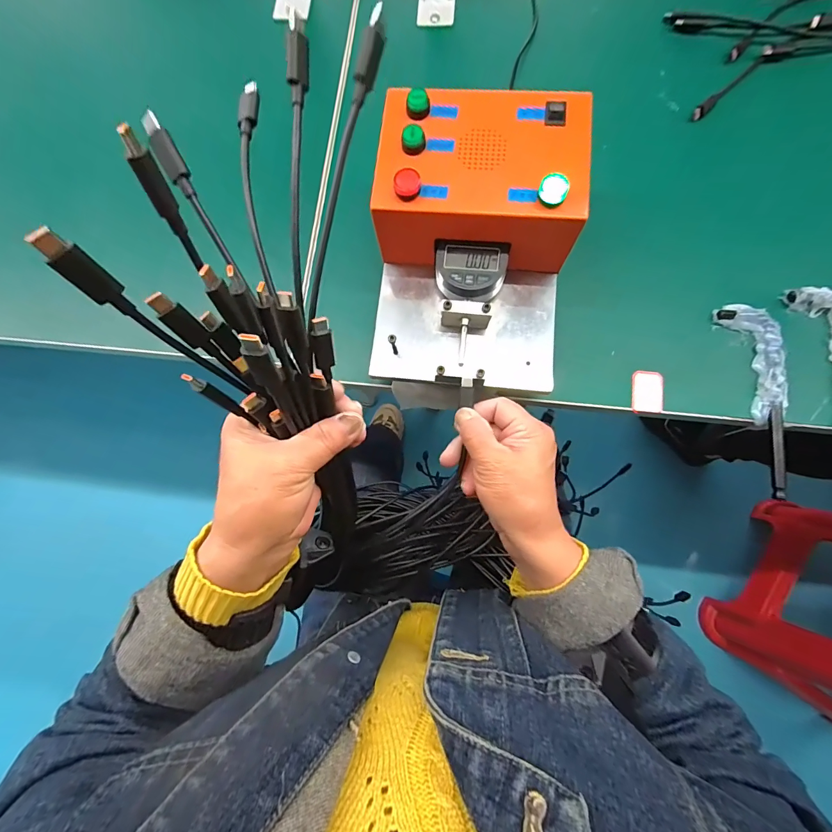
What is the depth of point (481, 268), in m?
0.252
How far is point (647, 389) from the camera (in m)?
0.314
